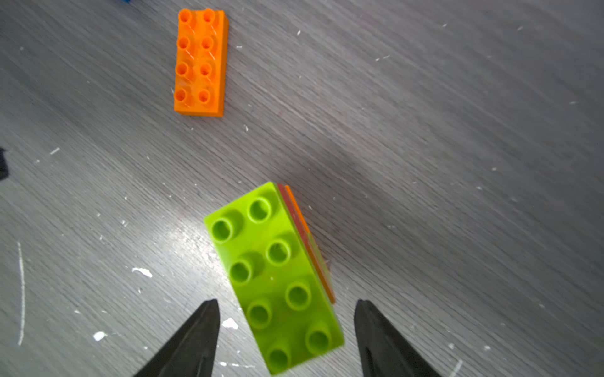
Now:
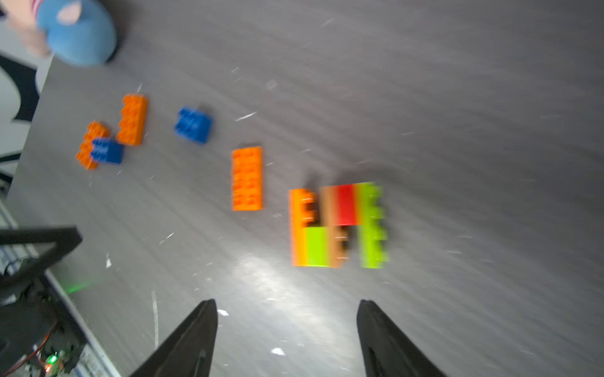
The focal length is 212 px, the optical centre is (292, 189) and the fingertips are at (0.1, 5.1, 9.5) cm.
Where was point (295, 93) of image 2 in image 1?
out of view
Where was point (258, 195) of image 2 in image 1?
[217, 91]
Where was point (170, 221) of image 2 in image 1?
[55, 126]
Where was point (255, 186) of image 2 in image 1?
[211, 75]
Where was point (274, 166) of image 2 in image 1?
[247, 52]
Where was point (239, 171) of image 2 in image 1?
[187, 44]
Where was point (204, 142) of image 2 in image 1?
[127, 0]
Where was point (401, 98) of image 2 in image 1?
out of view
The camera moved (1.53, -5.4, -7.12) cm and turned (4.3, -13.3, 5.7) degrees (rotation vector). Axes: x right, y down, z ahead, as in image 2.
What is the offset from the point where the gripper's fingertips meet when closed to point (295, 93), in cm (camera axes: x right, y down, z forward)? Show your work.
Match in image 1: out of view, so can't triangulate
Depth ≈ 22.7 cm
Right of the camera ≈ 0.3 cm
Down from the camera ≈ -9.6 cm
From the fingertips = (right, down, depth) − fingertips = (0.3, -9.6, 22.7) − (0.1, 5.1, 9.5) = (0.2, -14.7, 13.2) cm
Between the fingers? no
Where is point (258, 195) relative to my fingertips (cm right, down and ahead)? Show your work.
Match in image 1: (217, 91)
Lens distortion: small
With the camera's turn undone = (217, 91) rotated by (-4.3, 13.3, -5.7) degrees = (263, 119)
Shift in y = 119 − 195 = -76 px
Pixels from centre = 119 − 189 = -70 px
Depth = (focal length × move down − pixels from centre × move ahead) ÷ shift = (212 × (-5.4) − (-70) × (-7.12)) ÷ (-76) = (-1144.8 − 498.4) ÷ (-76) = -1643.2 ÷ (-76) = 21.6 cm
Right of the camera = (x − centre x) × depth ÷ focal length = (258 − 292) × 21.6 ÷ 212 = -3.5 cm
Down from the camera = (y − centre y) × depth ÷ focal length = (195 − 189) × 21.6 ÷ 212 = 0.6 cm
From the fingertips = (right, down, depth) − fingertips = (-3.5, 0.6, 21.6) − (0.1, 5.1, 9.5) = (-3.6, -4.5, 12.1) cm
Between the fingers? no
